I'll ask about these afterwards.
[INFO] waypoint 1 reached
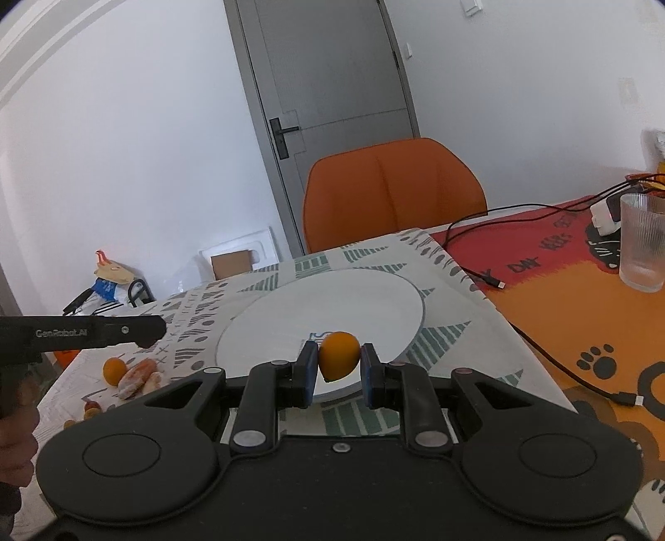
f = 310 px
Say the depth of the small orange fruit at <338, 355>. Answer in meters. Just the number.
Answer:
0.12
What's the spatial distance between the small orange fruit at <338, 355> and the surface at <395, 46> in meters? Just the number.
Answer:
1.86
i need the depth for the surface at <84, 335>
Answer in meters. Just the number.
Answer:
0.12
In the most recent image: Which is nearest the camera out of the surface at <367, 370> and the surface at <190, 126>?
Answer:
surface at <367, 370>
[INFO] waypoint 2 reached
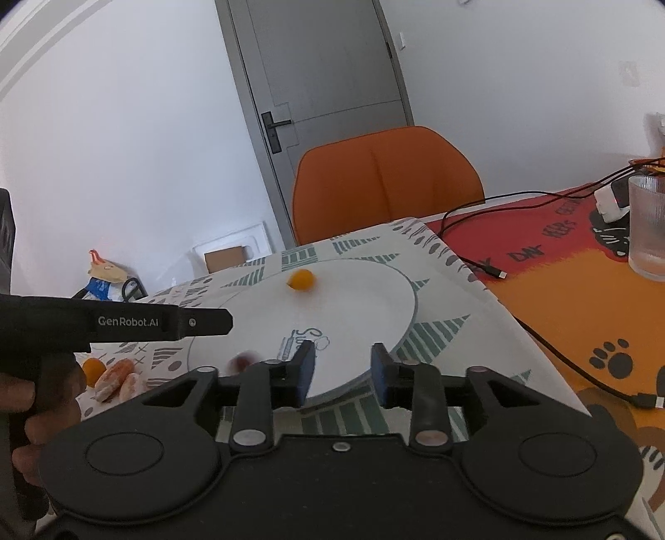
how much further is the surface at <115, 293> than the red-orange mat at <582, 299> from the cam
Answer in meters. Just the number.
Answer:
1.27
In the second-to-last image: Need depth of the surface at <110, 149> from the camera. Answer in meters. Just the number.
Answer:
1.41
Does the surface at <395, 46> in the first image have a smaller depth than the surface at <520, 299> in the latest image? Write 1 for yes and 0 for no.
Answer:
0
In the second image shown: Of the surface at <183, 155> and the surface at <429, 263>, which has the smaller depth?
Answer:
surface at <429, 263>
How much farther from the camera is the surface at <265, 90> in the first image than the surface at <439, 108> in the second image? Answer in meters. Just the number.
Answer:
0.22
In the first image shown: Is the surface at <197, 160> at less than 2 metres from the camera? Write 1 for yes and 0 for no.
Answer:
1
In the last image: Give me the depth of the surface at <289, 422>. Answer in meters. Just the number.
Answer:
0.21
